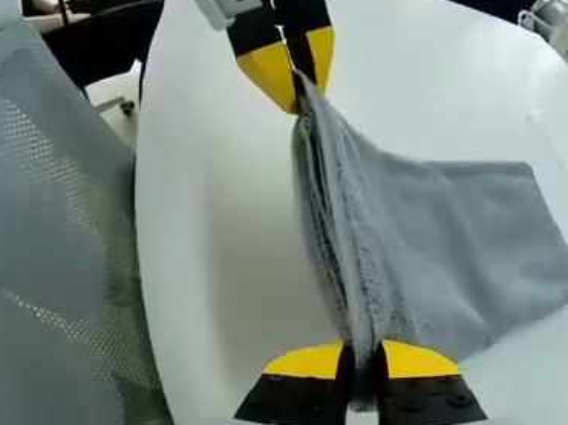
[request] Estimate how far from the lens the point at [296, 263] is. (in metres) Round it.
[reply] 0.24 metres
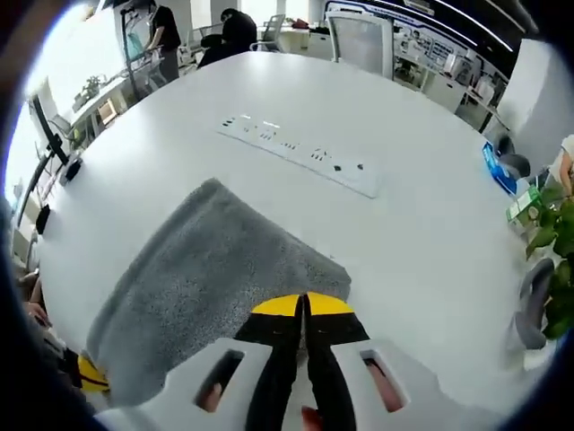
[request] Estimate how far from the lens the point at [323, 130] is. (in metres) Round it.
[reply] 0.28 metres
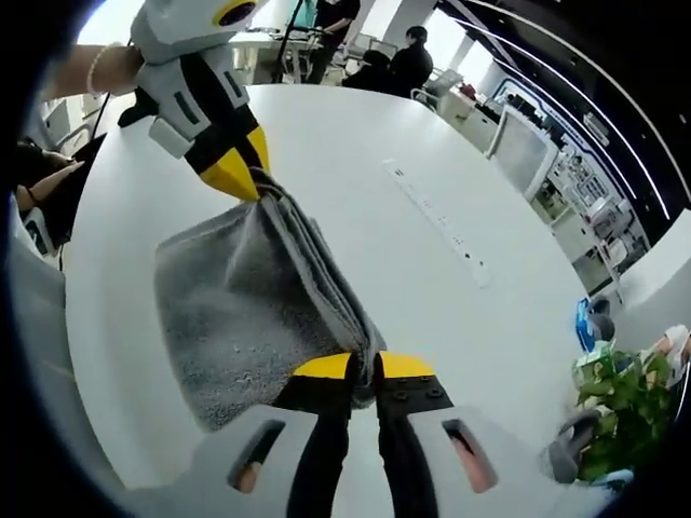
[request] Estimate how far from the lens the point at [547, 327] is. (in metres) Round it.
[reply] 0.33 metres
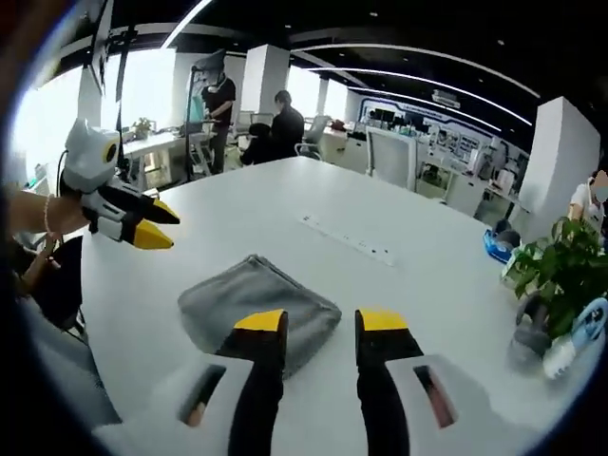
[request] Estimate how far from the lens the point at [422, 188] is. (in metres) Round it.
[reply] 3.81 metres
